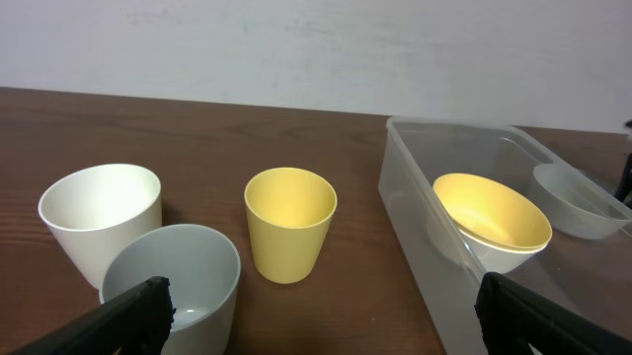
| the white cup @ [100, 206] L/R of the gripper | Left |
| tool tip to the bowl @ [583, 215] | 33.3 cm |
| claw tip to the yellow cup @ [290, 197] distance | 20.9 cm |
| end effector to the white cup @ [100, 206] axial | 15.7 cm |
| end effector approach distance the container @ [578, 272] | 17.6 cm |
